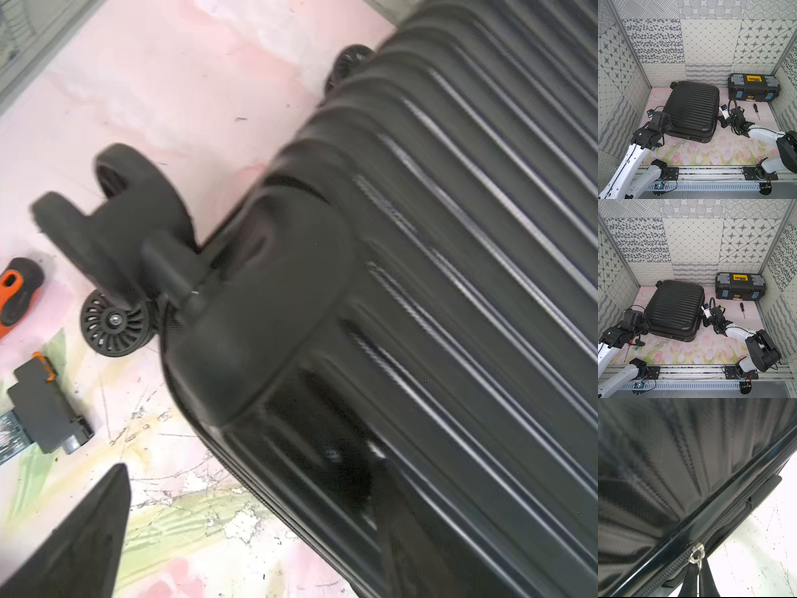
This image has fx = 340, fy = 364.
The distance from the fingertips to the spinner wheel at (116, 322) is 20.6 cm.
